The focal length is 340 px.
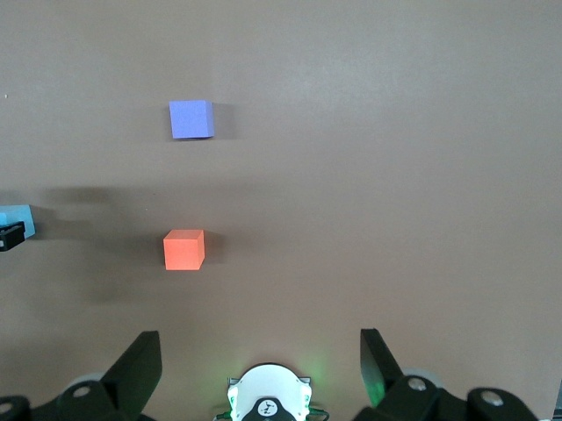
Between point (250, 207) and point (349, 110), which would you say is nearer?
point (349, 110)

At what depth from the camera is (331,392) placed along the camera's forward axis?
777mm

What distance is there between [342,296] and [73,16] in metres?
0.716

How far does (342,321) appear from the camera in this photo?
0.729 meters

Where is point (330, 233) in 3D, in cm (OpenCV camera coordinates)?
(9.4, 4.4, 67.8)

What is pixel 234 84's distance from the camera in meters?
0.603

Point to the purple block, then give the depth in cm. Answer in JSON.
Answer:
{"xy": [190, 119], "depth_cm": 56.5}

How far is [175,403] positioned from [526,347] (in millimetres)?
807

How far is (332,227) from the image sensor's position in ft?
2.213

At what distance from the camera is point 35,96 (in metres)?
0.605

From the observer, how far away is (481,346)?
75.0 centimetres

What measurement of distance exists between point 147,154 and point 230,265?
26.7 centimetres

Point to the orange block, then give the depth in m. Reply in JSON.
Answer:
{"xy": [183, 249], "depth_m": 0.622}

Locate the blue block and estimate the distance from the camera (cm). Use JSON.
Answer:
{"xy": [15, 217], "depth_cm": 63.0}

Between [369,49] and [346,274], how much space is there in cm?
42.8

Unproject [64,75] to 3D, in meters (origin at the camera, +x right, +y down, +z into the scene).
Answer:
(-0.388, -0.242, 0.597)

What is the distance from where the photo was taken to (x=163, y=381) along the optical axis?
0.765 meters

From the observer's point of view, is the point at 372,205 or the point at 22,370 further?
the point at 22,370

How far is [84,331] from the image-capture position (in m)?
0.730
